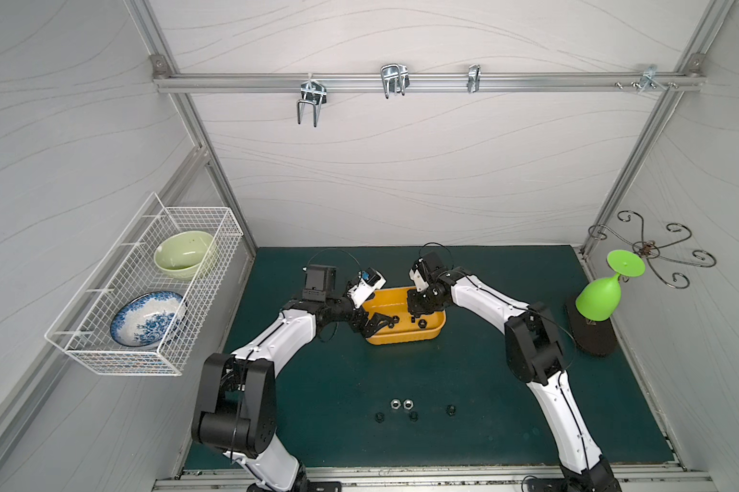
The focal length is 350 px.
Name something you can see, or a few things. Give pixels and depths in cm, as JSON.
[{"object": "aluminium top rail", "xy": [608, 81], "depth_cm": 81.1}, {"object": "white wire basket", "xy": [146, 306], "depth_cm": 64.9}, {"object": "green plastic goblet", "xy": [599, 300], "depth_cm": 80.3}, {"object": "metal double hook", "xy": [312, 92], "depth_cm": 79.7}, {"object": "metal bracket hook", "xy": [650, 77], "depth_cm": 78.0}, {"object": "green ceramic bowl", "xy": [179, 255], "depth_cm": 73.2}]
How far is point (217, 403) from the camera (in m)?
0.468
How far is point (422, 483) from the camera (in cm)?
78.5
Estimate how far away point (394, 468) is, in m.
0.813
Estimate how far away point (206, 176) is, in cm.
99.9
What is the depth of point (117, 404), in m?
0.673
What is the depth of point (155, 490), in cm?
77.1
